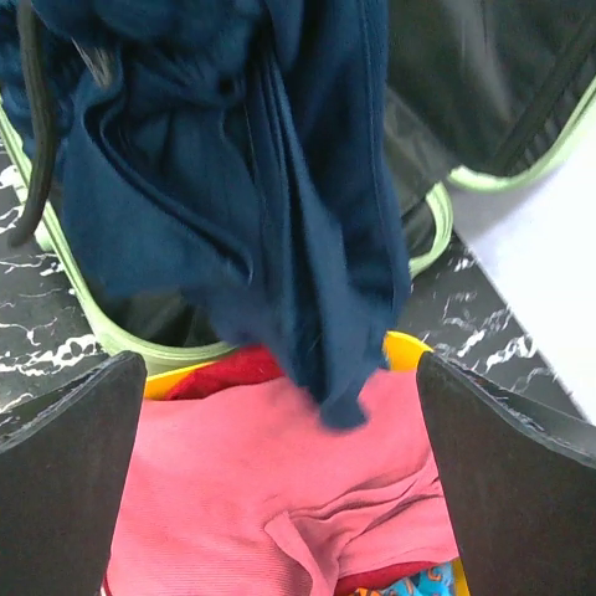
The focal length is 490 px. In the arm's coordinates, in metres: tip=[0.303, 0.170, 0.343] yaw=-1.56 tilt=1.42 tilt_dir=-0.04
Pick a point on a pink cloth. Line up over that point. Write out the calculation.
Pink cloth: pixel (250, 499)
Spot straight below the gripper: (184, 488)
Gap right in the picture: about 0.044 m
Gap up in the picture: about -0.005 m
Picture right, in the arm's axes = (cos(yaw), sin(yaw)) = (cos(-1.56), sin(-1.56)) = (0.011, -1.000)
Picture up, in the arm's axes = (-sin(yaw), cos(yaw)) = (1.000, 0.011)
Move = gap right * picture right + gap up * picture up = 0.044 * (0.011, -1.000) + (-0.005) * (1.000, 0.011) = (-0.005, -0.044) m
Target = tip + move = (0.303, 0.170) + (-0.005, -0.044) = (0.298, 0.126) m
Length of the move = sqrt((-0.005)^2 + (-0.044)^2) = 0.044 m
Lined up before moving (within 0.02 m)? 0.044 >= 0.02, so no
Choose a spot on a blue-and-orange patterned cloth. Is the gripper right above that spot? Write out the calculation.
Blue-and-orange patterned cloth: pixel (437, 576)
Spot straight below the gripper: (184, 488)
Gap right in the picture: about 0.178 m
Gap up in the picture: about -0.050 m
Picture right, in the arm's axes = (cos(yaw), sin(yaw)) = (cos(-1.56), sin(-1.56)) = (0.011, -1.000)
Picture up, in the arm's axes = (-sin(yaw), cos(yaw)) = (1.000, 0.011)
Move = gap right * picture right + gap up * picture up = 0.178 * (0.011, -1.000) + (-0.050) * (1.000, 0.011) = (-0.048, -0.179) m
Target = tip + move = (0.303, 0.170) + (-0.048, -0.179) = (0.255, -0.009) m
Length of the move = sqrt((-0.048)^2 + (-0.179)^2) = 0.185 m
Lined up (within 0.02 m)? 0.185 >= 0.02, so no
